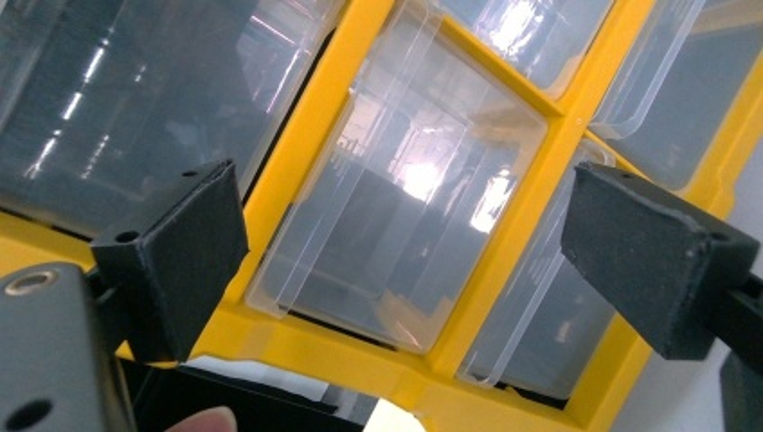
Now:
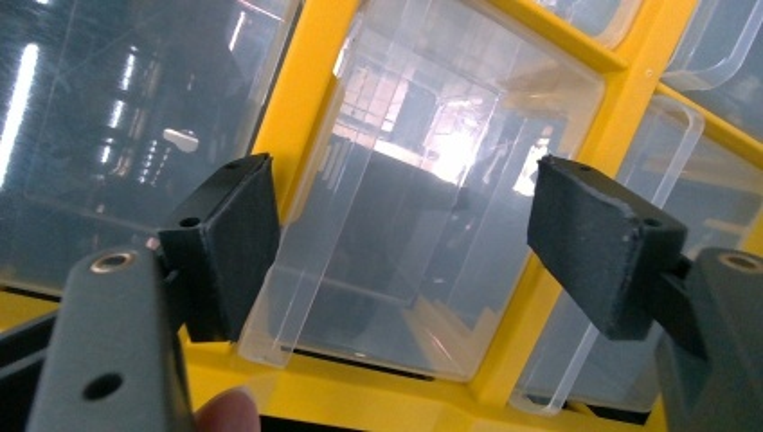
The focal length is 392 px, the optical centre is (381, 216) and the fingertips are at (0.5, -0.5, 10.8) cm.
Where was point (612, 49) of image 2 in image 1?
[555, 100]
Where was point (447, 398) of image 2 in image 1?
[407, 364]
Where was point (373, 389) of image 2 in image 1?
[349, 348]
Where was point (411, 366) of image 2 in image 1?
[379, 335]
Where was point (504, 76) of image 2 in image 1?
[473, 111]
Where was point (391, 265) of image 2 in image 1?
[363, 264]
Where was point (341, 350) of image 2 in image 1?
[326, 315]
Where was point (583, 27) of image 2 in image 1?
[536, 82]
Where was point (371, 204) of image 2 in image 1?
[349, 211]
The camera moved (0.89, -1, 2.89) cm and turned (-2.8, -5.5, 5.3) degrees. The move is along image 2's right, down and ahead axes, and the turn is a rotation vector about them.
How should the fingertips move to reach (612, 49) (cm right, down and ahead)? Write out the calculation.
In image 1: (555, 100)
Lens distortion: small
Without the rotation = (555, 100) rotated by (2.8, 5.5, -5.3) degrees = (592, 54)
Disparity in x = 592 − 612 = -20 px
Pixels from centre = 592 − 381 = 211 px
Depth = (focal length × move right − pixels from centre × move ahead) ÷ disparity = (392 × 0.89 − 211 × 2.89) ÷ (-20) = (348.88 − 609.79) ÷ (-20) = -260.91 ÷ (-20) = 13.0 cm
Right of the camera = (x − centre x) × depth ÷ focal length = (612 − 381) × 13.0 ÷ 392 = 7.7 cm
Down from the camera = (y − centre y) × depth ÷ focal length = (49 − 216) × 13.0 ÷ 392 = -5.5 cm
Offset = (right, down, depth) − fingertips = (7.7, -5.5, 13.0) − (0.5, -0.5, 10.8) = (7.2, -5.0, 2.2) cm
Is that point where the fingertips would close? no
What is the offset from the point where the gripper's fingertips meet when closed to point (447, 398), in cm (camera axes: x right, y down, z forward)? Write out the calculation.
In image 1: (407, 364)
Lens distortion: small
Without the rotation = (407, 364) rotated by (2.8, 5.5, -5.3) degrees = (457, 339)
Disparity in y = 339 − 398 = -59 px
Pixels from centre = 339 − 216 = 123 px
Depth = (focal length × move down − pixels from centre × move ahead) ÷ disparity = (392 × (-1) − 123 × 2.89) ÷ (-59) = (-392 − 355.47) ÷ (-59) = -747.47 ÷ (-59) = 12.7 cm
Right of the camera = (x − centre x) × depth ÷ focal length = (447 − 381) × 12.7 ÷ 392 = 2.1 cm
Down from the camera = (y − centre y) × depth ÷ focal length = (398 − 216) × 12.7 ÷ 392 = 5.9 cm
Offset = (right, down, depth) − fingertips = (2.1, 5.9, 12.7) − (0.5, -0.5, 10.8) = (1.6, 6.4, 1.9) cm
Is that point where the fingertips would close? no
